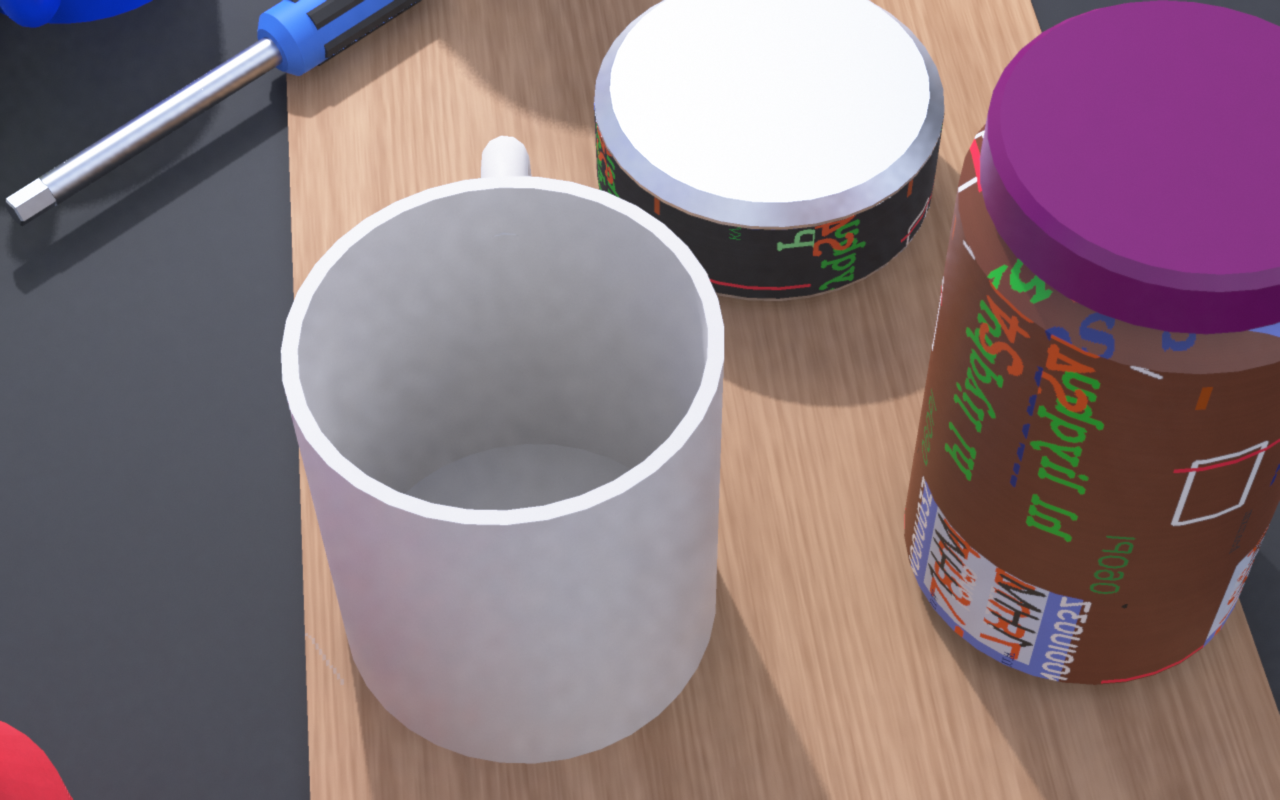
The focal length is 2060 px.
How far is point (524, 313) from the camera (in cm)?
43.5
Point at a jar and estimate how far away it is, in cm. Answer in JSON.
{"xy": [1108, 348], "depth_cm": 34.8}
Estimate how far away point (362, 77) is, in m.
0.550
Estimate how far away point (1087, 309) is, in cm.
34.8
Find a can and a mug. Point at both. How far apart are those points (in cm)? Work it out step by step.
Can: pixel (773, 137), depth ≈ 48.7 cm
Mug: pixel (512, 406), depth ≈ 46.1 cm
Difference in the image plane ≈ 8.7 cm
Depth difference = 48.7 - 46.1 = 2.6 cm
Distance = sqrt(difference in the image plane^2 + depth difference^2) = sqrt(8.7^2 + 2.6^2) = 9.1 cm
